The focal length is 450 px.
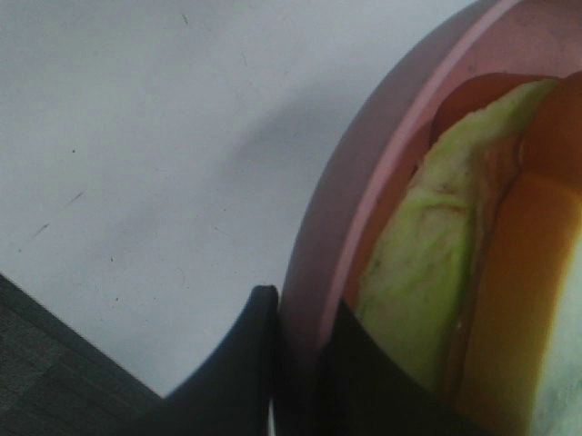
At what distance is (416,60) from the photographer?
0.099 meters

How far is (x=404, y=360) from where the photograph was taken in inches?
4.84

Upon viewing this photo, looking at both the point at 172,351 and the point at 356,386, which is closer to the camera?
the point at 356,386

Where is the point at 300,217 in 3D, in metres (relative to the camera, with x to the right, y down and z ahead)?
(0.007, 0.013, 0.343)

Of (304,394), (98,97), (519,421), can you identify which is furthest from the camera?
(98,97)

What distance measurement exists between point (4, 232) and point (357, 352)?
0.741 feet

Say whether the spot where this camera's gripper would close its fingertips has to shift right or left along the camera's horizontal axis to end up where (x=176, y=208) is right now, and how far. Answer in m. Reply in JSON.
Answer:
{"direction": "left", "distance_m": 0.072}

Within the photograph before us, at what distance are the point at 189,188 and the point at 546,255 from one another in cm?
22.2

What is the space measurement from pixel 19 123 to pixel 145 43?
0.259ft

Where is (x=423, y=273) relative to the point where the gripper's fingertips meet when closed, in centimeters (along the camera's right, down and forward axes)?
(3.5, -1.2, 0.2)

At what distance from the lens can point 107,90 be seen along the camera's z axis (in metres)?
0.253

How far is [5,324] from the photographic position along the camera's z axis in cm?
94.7

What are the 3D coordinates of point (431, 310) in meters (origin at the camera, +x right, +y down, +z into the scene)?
(0.038, 0.029, 0.122)

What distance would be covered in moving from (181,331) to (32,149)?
0.147 metres

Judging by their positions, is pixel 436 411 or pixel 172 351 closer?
pixel 436 411

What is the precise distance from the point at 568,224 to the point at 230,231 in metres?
0.233

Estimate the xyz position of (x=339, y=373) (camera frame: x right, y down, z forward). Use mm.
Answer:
(8, 29, 76)

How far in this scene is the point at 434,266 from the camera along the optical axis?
122 millimetres

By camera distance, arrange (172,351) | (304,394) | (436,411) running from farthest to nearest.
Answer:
(172,351) → (304,394) → (436,411)

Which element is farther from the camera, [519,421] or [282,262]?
[282,262]

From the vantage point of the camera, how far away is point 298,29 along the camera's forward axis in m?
0.310

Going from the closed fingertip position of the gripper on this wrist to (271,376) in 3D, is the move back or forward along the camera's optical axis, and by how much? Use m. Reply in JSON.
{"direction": "back", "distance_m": 0.025}

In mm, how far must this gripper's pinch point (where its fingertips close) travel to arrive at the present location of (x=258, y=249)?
209

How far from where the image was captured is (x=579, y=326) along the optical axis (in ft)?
0.376

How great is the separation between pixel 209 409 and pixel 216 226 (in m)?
0.244

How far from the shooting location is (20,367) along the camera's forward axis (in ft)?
3.372

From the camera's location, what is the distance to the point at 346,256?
0.087 m
